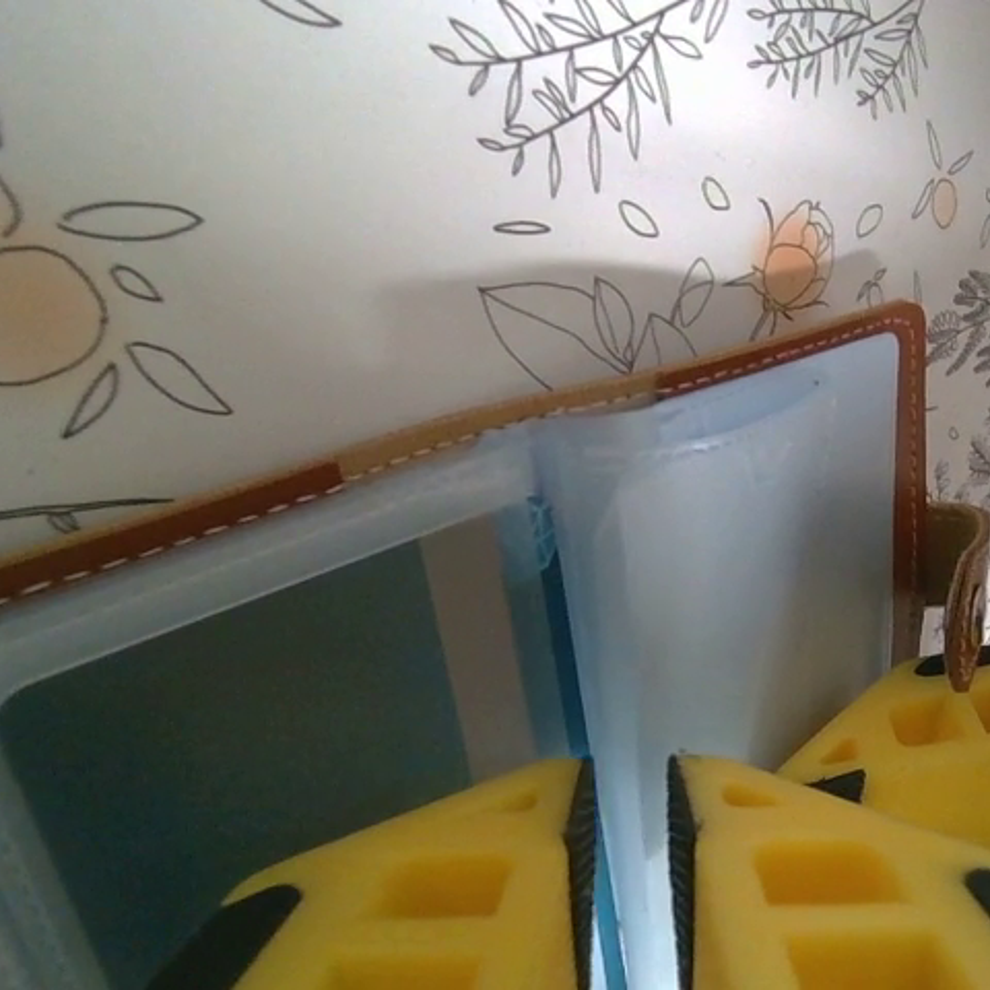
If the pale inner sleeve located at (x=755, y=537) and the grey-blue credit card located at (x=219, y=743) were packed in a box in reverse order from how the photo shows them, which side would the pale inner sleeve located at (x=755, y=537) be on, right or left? left
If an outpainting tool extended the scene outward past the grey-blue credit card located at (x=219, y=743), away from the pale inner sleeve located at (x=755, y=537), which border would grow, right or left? left
